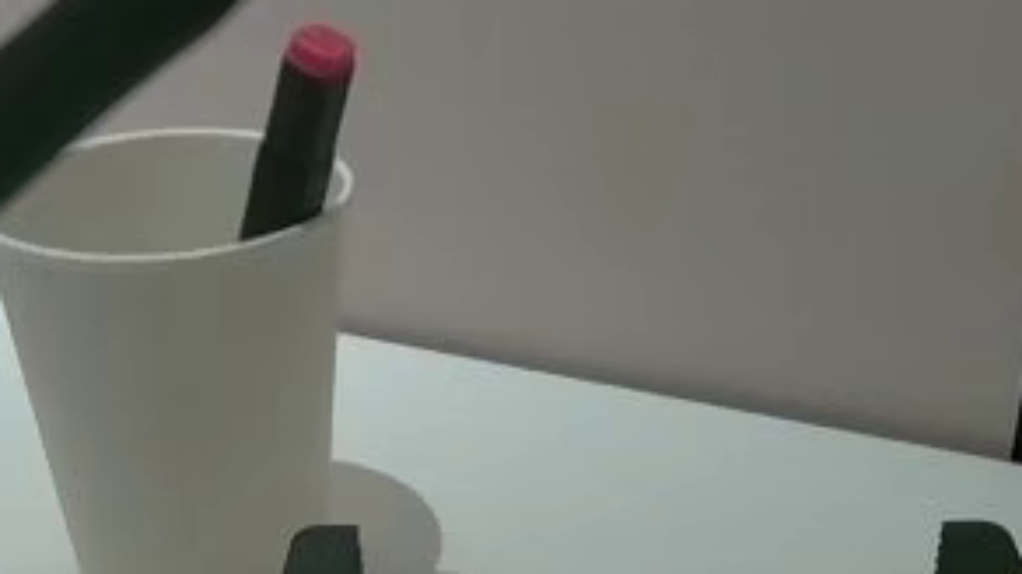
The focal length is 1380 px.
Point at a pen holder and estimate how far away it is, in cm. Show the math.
Location: (180, 344)
Edge pixels: (26, 375), (329, 398)
Apparent size = sqrt((329 - 26)^2 + (398 - 375)^2) = 304 px
Real size ≈ 6.9 cm
Depth = focal length * real size / apparent size = 1380 * 6.9 / 304 = 31.3 cm
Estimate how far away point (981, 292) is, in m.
0.421
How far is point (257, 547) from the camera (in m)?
0.331
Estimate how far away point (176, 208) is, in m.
0.360
